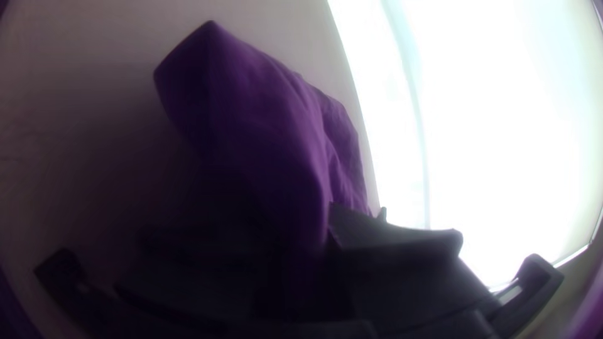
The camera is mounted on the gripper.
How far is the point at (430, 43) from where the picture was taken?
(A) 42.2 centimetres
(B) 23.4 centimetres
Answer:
(A)
